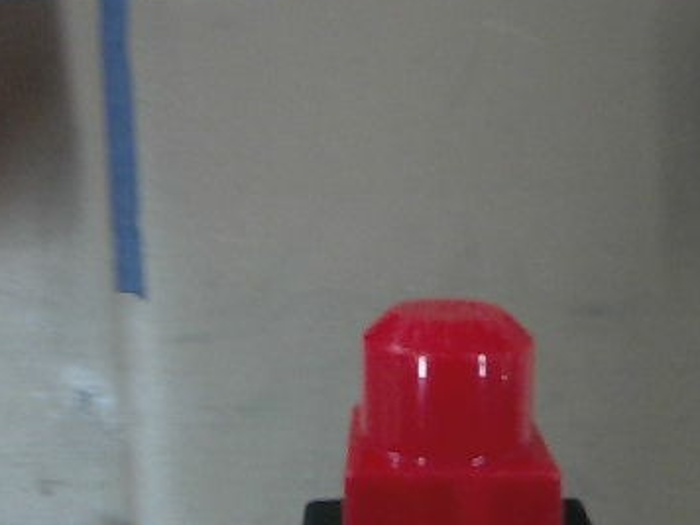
Depth estimate for the point at (602, 345), please.
A) 29 centimeters
B) 49 centimeters
A)
So which is further, the point at (504, 331) or the point at (30, 254)?
A) the point at (504, 331)
B) the point at (30, 254)
B)
Looking at this photo, what's the depth of the point at (640, 384)?
A) 112 centimeters
B) 58 centimeters
C) 30 centimeters
C)
At what distance from the camera does the point at (490, 185) appear?
A) 14 centimeters
B) 20 centimeters
C) 29 centimeters
C)
